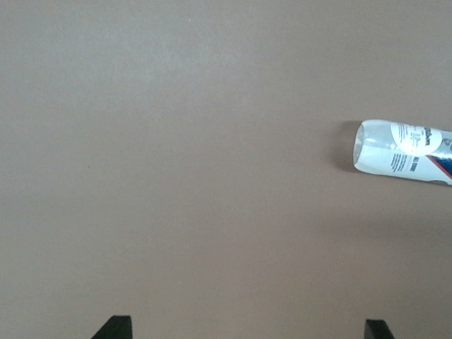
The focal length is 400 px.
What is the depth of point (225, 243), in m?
0.636
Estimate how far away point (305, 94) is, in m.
0.579
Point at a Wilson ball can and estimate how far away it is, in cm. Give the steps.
Pixel: (398, 150)
Endpoints: (434, 182), (441, 131)
Size in the image = √((441 − 434)² + (182 − 131)²) = 51 px
Actual size ≈ 7.0 cm
Depth = focal length × actual size ÷ size in the image = 400 × 7.0 ÷ 51 = 54.9 cm
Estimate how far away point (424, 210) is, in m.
0.611
